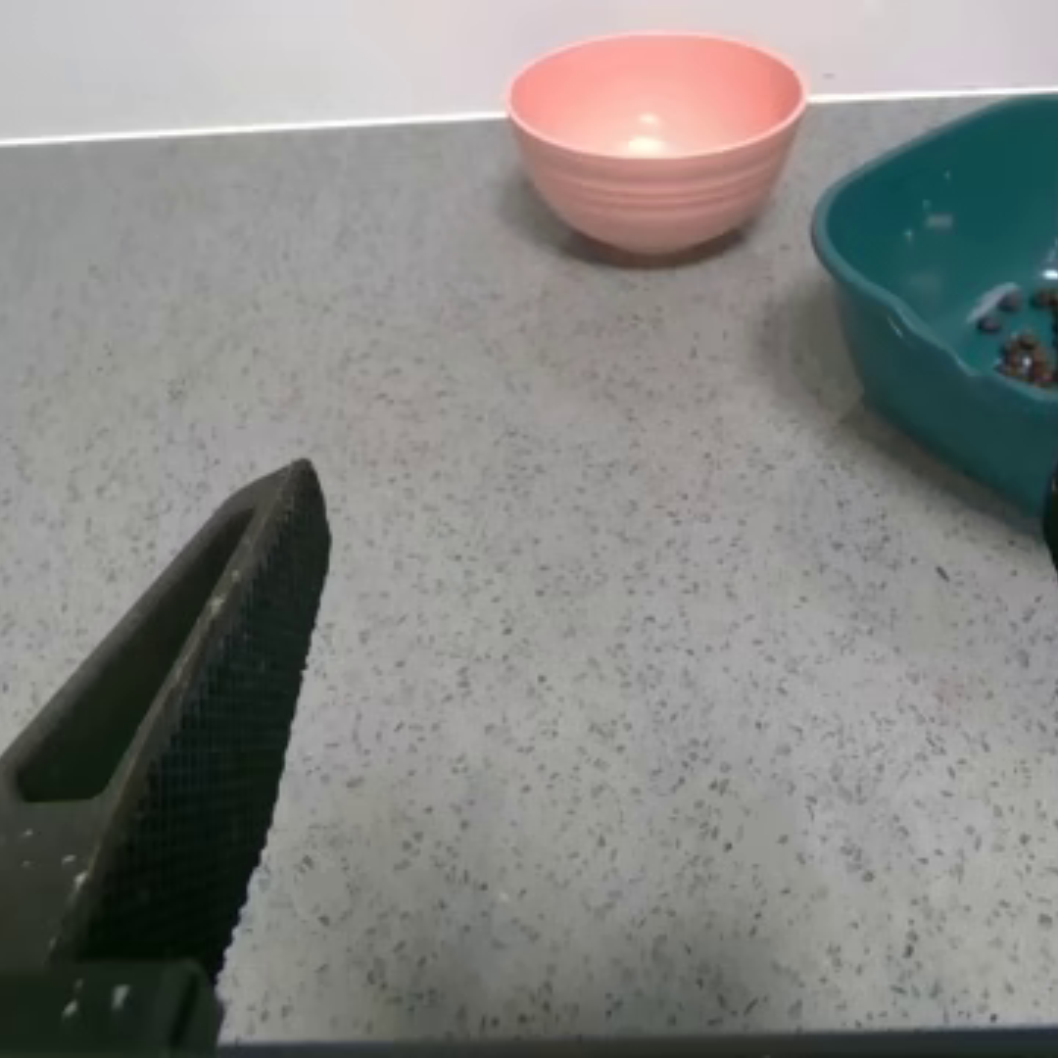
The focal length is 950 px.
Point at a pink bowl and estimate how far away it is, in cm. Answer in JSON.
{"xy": [650, 113], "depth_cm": 51.8}
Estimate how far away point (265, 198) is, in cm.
54.9
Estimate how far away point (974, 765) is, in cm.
28.8
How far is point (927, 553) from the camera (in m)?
0.35
